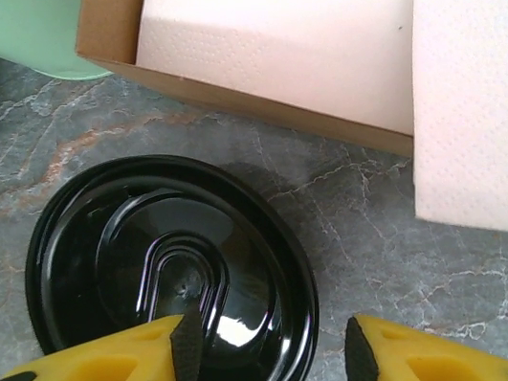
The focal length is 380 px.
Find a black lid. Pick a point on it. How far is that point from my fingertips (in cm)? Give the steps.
Where the fingertips would meet: at (271, 331), depth ≈ 9.3 cm
Black lid: at (103, 252), depth ≈ 12.5 cm
Ahead = object depth − fingertip depth = 12.5 − 9.3 = 3.2 cm
Right of the fingertips ≈ -5.6 cm
Down from the fingertips ≈ -1.5 cm
Distance = √(ahead² + right² + down²) = √(3.2² + (-5.6)² + (-1.5)²) = 6.6 cm
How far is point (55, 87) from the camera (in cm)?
15.8
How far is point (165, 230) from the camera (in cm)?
12.2
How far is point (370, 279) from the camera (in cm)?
13.7
